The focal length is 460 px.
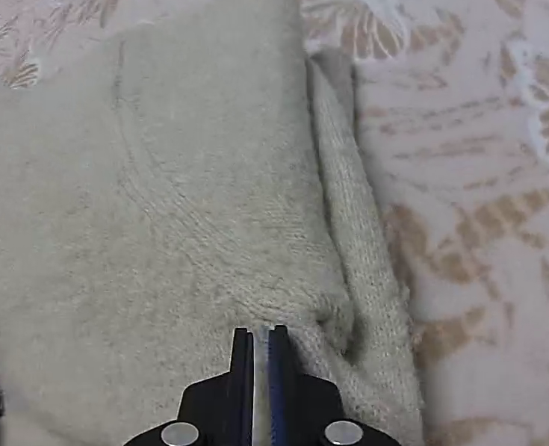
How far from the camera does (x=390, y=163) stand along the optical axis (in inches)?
8.55

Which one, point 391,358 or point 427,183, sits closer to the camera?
point 391,358

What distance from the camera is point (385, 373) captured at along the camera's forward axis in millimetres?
132

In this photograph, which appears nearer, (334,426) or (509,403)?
(334,426)

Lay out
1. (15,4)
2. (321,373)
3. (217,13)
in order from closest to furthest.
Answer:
(321,373) < (217,13) < (15,4)

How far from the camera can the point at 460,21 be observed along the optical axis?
244 mm

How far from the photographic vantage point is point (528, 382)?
0.150 m

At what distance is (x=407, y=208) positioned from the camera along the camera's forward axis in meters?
0.203

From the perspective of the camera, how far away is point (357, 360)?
0.448ft

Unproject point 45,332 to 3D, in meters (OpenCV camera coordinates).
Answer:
(-0.095, 0.045, 0.172)

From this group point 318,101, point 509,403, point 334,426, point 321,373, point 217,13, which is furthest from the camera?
point 217,13

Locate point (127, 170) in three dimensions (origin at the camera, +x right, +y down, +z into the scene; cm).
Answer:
(-6.3, -2.3, 19.1)

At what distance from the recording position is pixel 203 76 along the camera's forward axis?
0.202 meters

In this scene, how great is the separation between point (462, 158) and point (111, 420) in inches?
7.35

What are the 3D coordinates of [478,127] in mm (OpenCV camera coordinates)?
(100, -47, 209)

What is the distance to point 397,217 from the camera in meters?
0.203

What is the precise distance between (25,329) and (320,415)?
5.80 inches

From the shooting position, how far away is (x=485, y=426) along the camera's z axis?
0.149 meters

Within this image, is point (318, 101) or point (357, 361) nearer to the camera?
point (357, 361)

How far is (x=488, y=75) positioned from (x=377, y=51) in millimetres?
67

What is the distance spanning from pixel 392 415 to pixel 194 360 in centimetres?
6.5

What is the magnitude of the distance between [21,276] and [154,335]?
0.082 metres

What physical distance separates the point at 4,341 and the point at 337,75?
21.7cm
